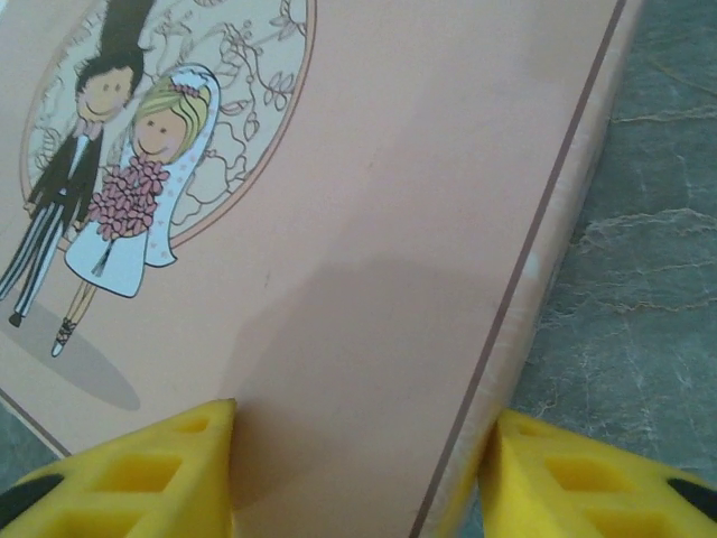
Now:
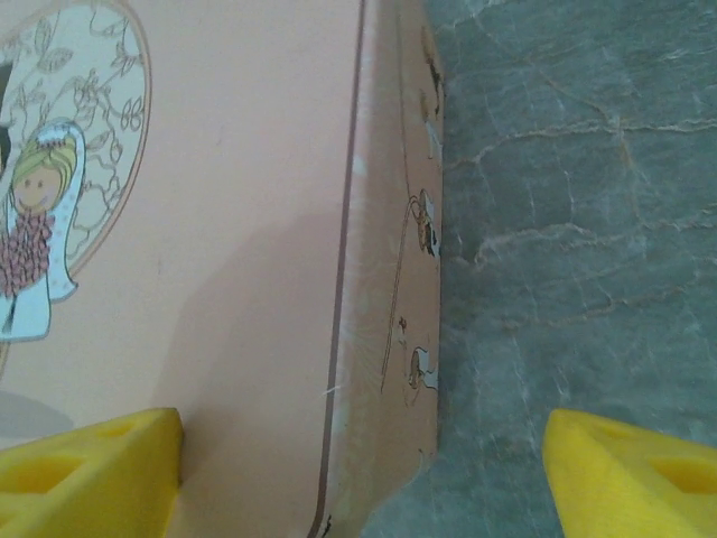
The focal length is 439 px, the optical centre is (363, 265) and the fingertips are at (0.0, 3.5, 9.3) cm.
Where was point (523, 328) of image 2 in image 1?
[636, 313]
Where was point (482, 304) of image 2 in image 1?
[589, 287]
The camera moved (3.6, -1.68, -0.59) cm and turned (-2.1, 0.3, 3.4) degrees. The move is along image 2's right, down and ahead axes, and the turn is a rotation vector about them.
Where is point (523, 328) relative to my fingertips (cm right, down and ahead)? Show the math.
Same point in image 1: (636, 313)
Lens distortion: small
Without the rotation = (636, 313) rotated by (2.1, -0.3, -3.4) degrees = (634, 281)
Parallax in x = 634 - 523 = 111 px
Pixels from centre = 634 - 363 = 271 px
Depth = (focal length · move right - pixels from centre · move ahead) / parallax = (439 · 3.6 - 271 · (-0.59)) / 111 = (1580.4 - (-159.89)) / 111 = 1740.29 / 111 = 15.7 cm
Right of the camera = (x - centre x) · depth / focal length = (523 - 363) · 15.7 / 439 = 5.7 cm
Down from the camera = (y - centre y) · depth / focal length = (328 - 265) · 15.7 / 439 = 2.3 cm
Offset = (right, down, depth) - fingertips = (5.7, 2.3, 15.7) - (0.0, 3.5, 9.3) = (5.7, -1.2, 6.4) cm
Between the fingers? no
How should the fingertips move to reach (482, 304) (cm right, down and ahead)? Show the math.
Same point in image 1: (589, 287)
Lens distortion: small
Without the rotation = (589, 287) rotated by (2.1, -0.3, -3.4) degrees = (586, 258)
Parallax in x = 586 - 482 = 104 px
Pixels from centre = 586 - 363 = 223 px
Depth = (focal length · move right - pixels from centre · move ahead) / parallax = (439 · 3.6 - 223 · (-0.59)) / 104 = (1580.4 - (-131.57)) / 104 = 1711.97 / 104 = 16.5 cm
Right of the camera = (x - centre x) · depth / focal length = (482 - 363) · 16.5 / 439 = 4.5 cm
Down from the camera = (y - centre y) · depth / focal length = (304 - 265) · 16.5 / 439 = 1.5 cm
Offset = (right, down, depth) - fingertips = (4.5, 1.5, 16.5) - (0.0, 3.5, 9.3) = (4.5, -2.0, 7.2) cm
Between the fingers? no
